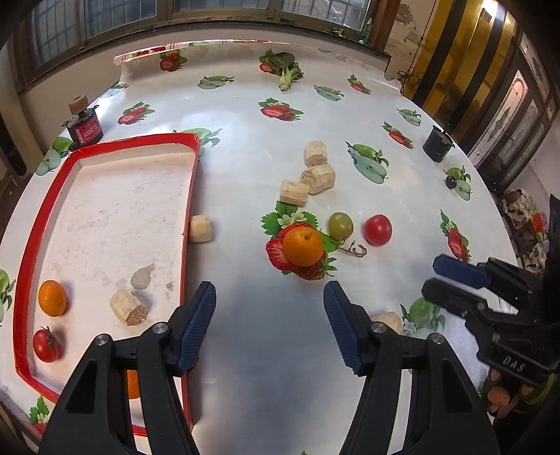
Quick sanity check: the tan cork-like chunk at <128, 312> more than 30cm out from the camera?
No

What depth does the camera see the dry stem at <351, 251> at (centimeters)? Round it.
21cm

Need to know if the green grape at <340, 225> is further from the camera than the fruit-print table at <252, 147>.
No

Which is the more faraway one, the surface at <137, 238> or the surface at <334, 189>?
The surface at <334, 189>

